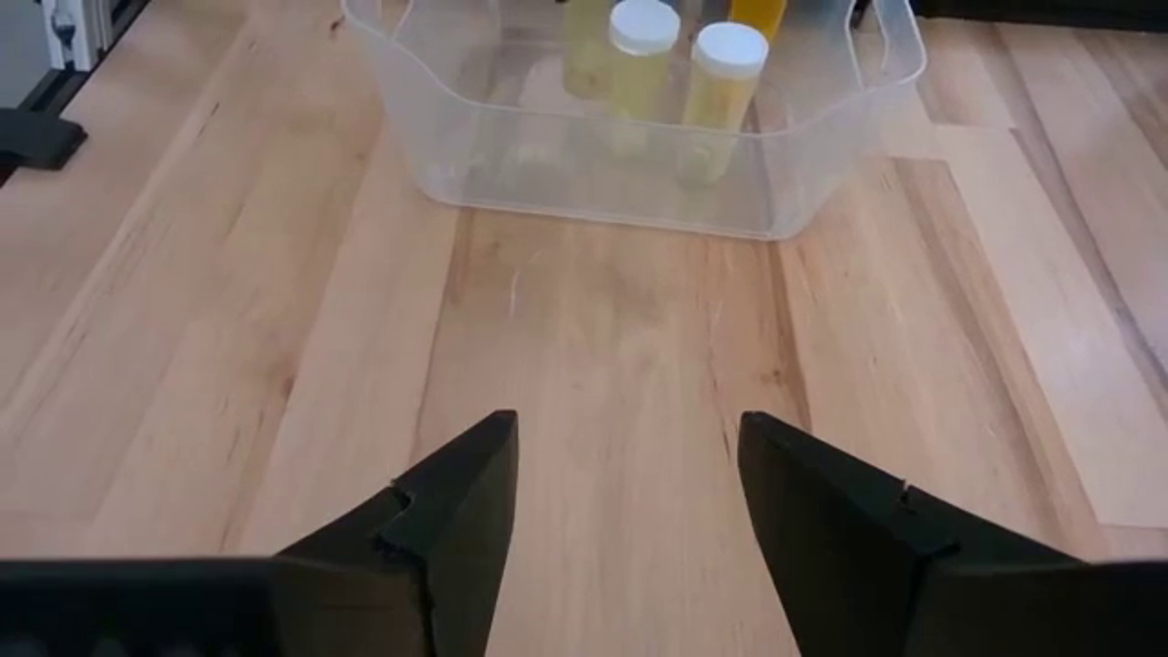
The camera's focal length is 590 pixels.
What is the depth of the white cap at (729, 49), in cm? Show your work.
True span: about 2.6 cm
Edge pixels: (698, 39), (765, 62)
Span in pixels = sqrt((765 - 698)^2 + (62 - 39)^2) = 71 px
Distance from the camera = focal length * true span / span in pixels = 590 * 2.6 / 71 = 21.6 cm
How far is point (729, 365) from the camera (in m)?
0.22
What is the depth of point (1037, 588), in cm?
4.6
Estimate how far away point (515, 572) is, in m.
0.18
